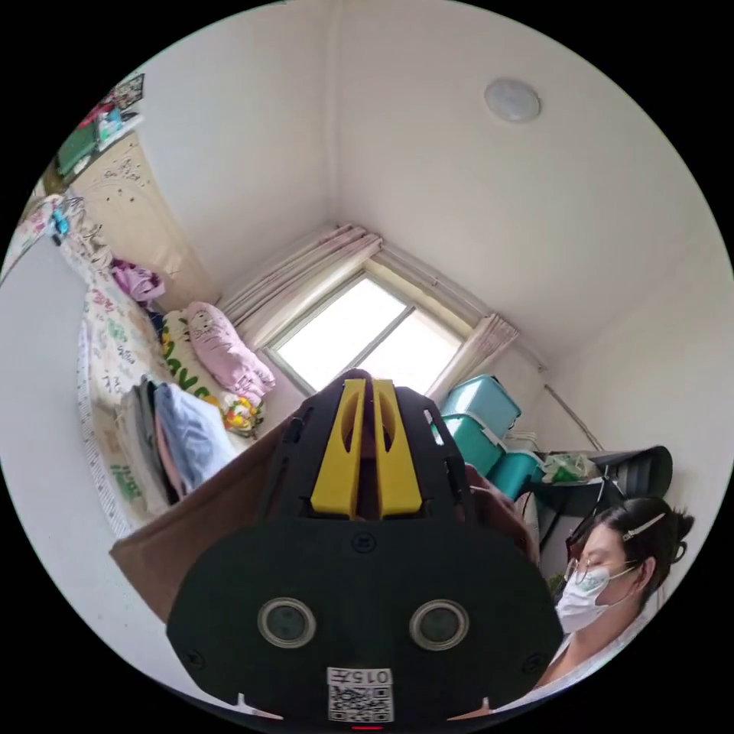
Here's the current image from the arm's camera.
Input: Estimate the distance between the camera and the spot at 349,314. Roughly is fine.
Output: 9 ft
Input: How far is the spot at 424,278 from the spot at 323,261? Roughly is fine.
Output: 4 ft
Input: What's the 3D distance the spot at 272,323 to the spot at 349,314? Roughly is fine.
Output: 3 ft
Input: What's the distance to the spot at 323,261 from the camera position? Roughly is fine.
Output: 8 ft
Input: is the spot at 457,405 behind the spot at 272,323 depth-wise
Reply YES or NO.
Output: NO
